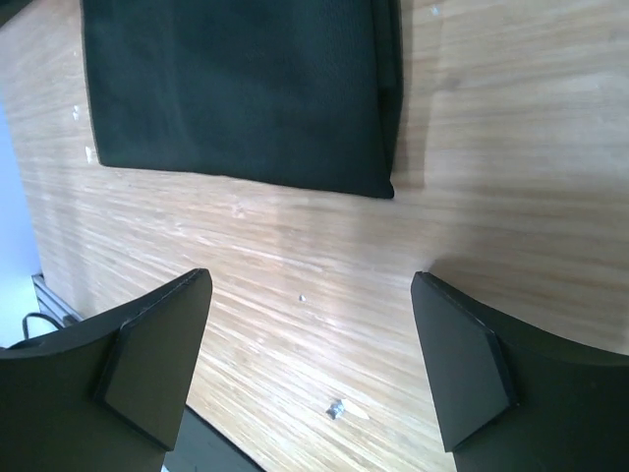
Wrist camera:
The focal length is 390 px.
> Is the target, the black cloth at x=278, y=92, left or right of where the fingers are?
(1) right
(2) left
2
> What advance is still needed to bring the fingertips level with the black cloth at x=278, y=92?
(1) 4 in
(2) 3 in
2
